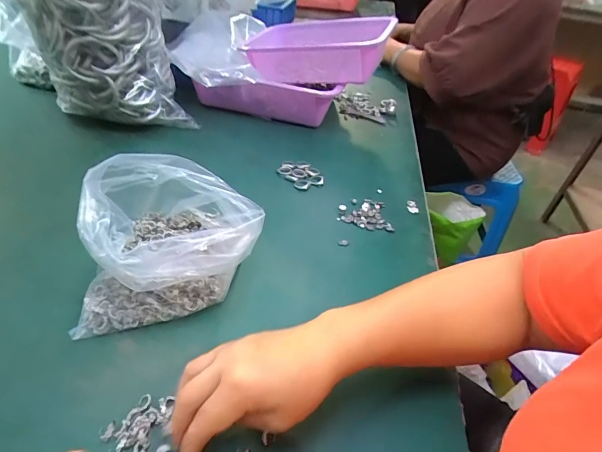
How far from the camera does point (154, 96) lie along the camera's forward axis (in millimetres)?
616

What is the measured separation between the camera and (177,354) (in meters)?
0.337

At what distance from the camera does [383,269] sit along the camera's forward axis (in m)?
0.450

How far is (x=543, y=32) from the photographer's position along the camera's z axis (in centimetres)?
74.1

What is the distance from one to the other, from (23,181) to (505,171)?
3.566 feet

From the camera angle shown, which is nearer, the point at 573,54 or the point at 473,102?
the point at 473,102

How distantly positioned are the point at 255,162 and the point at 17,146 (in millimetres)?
383

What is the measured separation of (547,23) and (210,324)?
33.45 inches

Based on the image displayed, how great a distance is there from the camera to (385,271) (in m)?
0.447

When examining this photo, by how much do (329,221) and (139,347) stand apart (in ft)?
0.903

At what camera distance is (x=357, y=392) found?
0.325 metres

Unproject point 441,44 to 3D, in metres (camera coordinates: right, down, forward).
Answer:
(0.270, -0.349, 0.712)

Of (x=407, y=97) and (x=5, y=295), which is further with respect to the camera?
(x=407, y=97)

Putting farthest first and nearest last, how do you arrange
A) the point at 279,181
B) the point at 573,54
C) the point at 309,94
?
1. the point at 573,54
2. the point at 309,94
3. the point at 279,181

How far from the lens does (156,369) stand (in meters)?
0.327

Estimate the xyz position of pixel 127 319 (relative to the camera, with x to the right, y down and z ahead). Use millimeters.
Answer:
(-166, 90, 354)

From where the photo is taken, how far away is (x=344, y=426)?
0.302 m

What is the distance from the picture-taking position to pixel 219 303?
379 millimetres

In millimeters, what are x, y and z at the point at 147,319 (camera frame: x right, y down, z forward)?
(-148, 90, 356)

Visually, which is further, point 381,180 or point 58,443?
point 381,180

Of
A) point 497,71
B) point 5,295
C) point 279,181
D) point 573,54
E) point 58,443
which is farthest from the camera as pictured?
point 573,54

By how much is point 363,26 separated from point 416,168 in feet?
0.999

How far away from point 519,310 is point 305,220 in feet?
0.923
